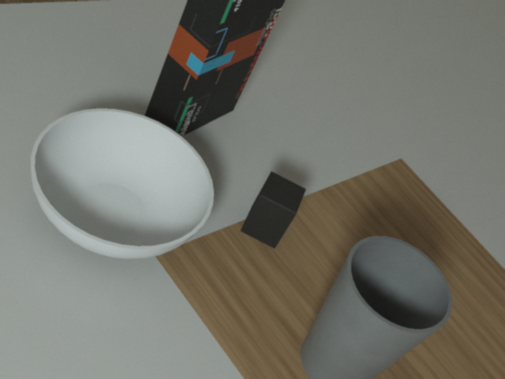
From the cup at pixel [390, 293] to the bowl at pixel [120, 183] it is 24 centimeters.
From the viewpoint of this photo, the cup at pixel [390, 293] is 62 centimeters away.
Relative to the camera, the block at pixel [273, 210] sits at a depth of 67 centimeters.
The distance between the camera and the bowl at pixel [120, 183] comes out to 68 centimeters.
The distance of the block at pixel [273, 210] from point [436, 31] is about 49 centimeters.
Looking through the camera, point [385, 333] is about 55 centimeters away.
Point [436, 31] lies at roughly 106 centimeters from the camera.
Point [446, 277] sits 76 centimeters from the camera.
